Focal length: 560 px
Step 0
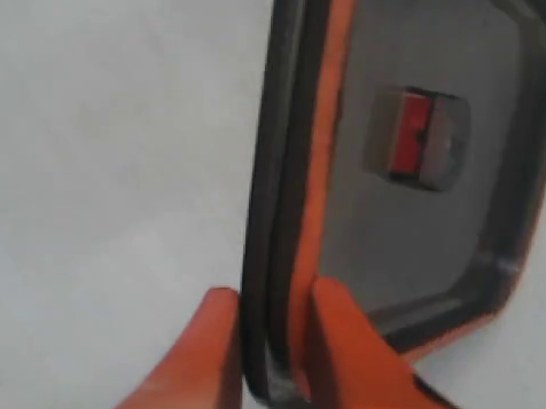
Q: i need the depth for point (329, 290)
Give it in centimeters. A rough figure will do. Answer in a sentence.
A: It's roughly 11cm from the lens.
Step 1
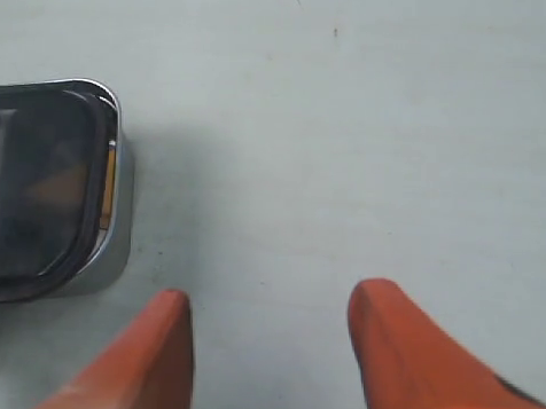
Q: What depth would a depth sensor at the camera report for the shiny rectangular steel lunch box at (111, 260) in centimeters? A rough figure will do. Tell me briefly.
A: 36cm from the camera.
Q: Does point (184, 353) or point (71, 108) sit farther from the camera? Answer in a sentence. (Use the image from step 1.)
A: Point (71, 108) lies farther out.
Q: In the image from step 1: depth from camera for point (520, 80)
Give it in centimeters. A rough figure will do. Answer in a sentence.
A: It's roughly 42cm from the lens.
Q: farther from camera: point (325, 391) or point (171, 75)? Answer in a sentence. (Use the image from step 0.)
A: It would be point (171, 75).
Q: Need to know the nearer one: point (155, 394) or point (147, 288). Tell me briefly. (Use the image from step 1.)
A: Should be point (155, 394).
